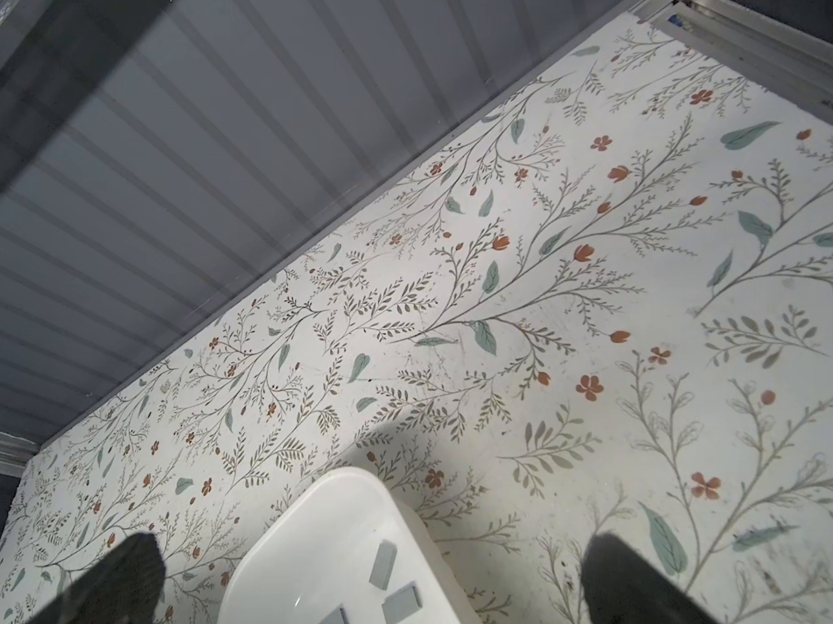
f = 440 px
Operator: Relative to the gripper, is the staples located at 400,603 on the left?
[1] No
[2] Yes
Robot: 1
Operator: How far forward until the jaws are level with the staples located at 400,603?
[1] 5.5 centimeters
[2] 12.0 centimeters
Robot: 2
